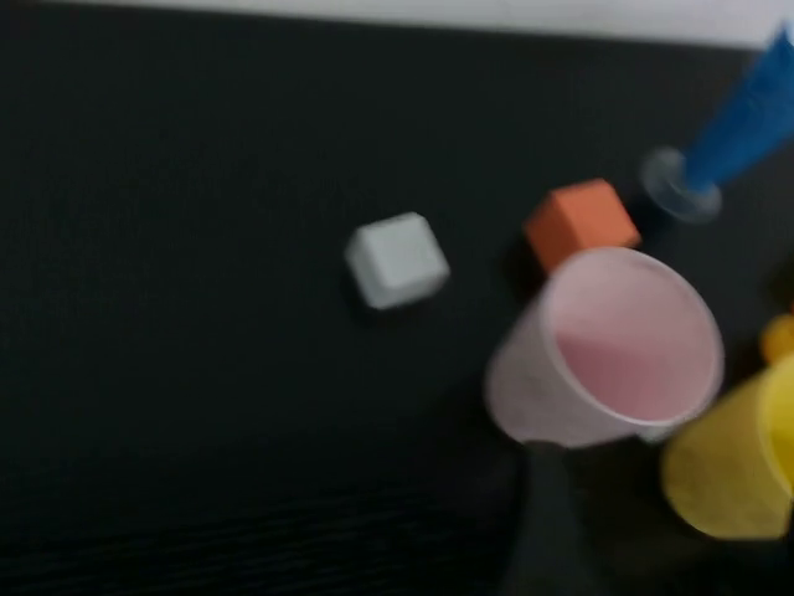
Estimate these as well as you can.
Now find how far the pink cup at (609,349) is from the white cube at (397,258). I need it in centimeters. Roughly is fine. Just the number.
11
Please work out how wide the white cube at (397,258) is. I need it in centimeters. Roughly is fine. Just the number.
5
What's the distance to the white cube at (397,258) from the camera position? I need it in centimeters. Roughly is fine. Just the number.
37
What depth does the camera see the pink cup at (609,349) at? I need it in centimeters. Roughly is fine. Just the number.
35
